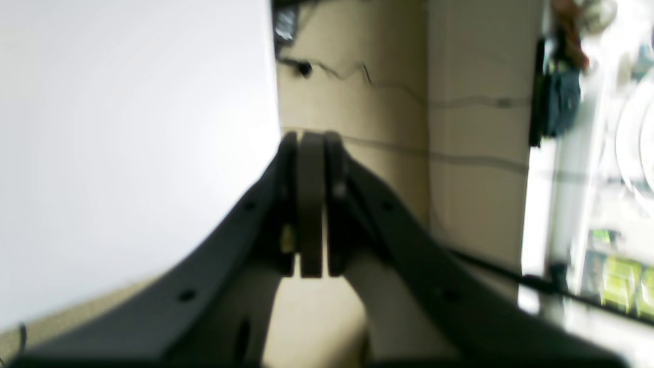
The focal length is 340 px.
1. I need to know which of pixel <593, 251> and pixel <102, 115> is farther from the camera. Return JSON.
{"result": "pixel <593, 251>"}
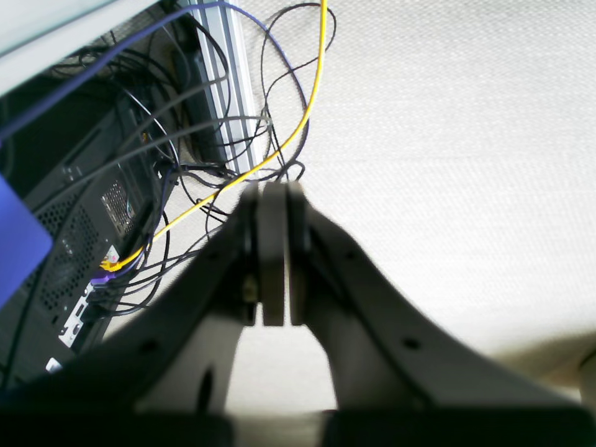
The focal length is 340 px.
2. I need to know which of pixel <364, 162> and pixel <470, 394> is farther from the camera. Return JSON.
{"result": "pixel <364, 162>"}
